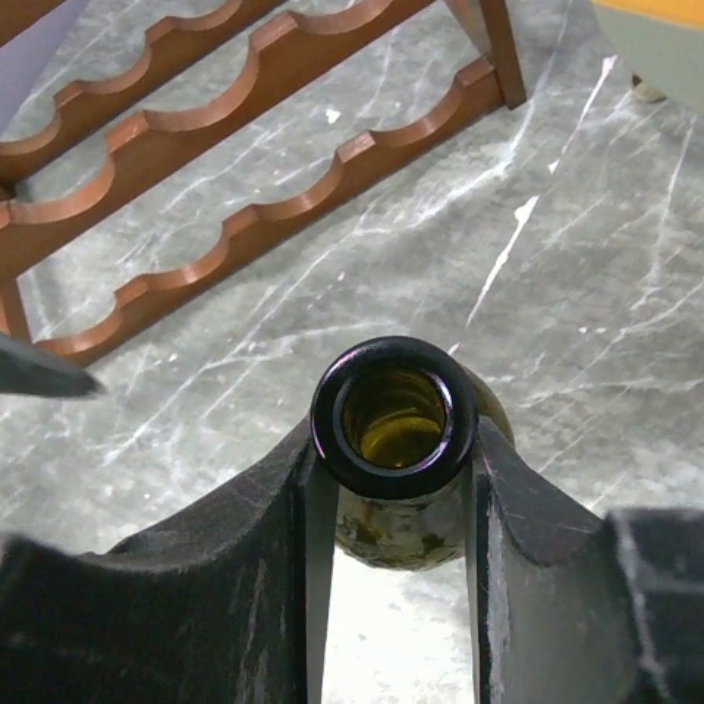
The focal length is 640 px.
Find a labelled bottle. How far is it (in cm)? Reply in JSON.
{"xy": [399, 404], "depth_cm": 14.4}
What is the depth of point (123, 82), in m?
0.536
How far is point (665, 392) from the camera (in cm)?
37.5
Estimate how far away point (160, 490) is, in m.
0.453
